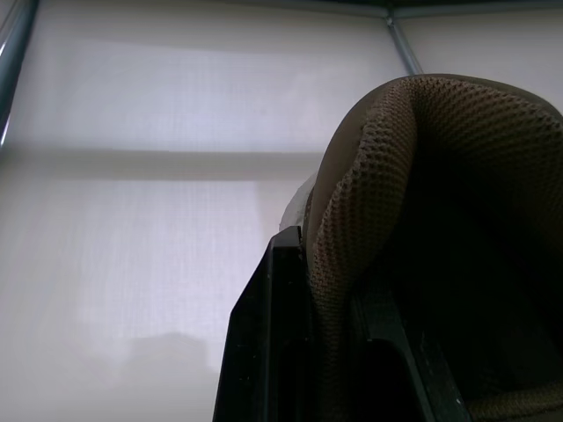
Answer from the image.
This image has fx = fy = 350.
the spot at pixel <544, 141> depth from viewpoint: 2.4 inches
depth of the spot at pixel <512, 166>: 2.5 inches
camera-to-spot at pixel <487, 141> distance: 2.5 inches
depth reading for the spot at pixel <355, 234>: 2.4 inches
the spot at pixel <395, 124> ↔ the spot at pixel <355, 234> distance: 0.8 inches
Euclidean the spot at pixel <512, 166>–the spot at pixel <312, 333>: 1.9 inches
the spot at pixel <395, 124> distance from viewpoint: 2.4 inches
